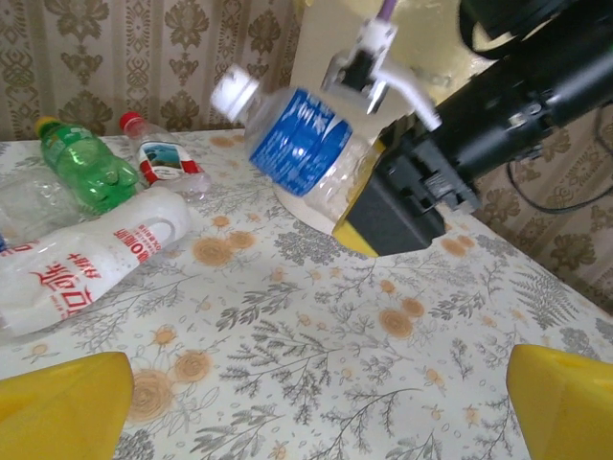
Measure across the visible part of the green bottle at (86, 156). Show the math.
Actual span: about 5.9 cm
Edge pixels: (62, 178), (103, 142)
Span in the image = sqrt((103 - 62)^2 + (178 - 142)^2) = 55 px
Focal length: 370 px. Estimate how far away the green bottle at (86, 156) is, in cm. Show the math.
Distance from the camera = focal length * actual span / span in the image = 370 * 5.9 / 55 = 39.7 cm
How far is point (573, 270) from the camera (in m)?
0.647
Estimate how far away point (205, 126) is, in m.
0.666
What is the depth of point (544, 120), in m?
0.209
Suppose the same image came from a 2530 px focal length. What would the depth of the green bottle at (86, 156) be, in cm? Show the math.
Distance from the camera = focal length * actual span / span in the image = 2530 * 5.9 / 55 = 271.4 cm
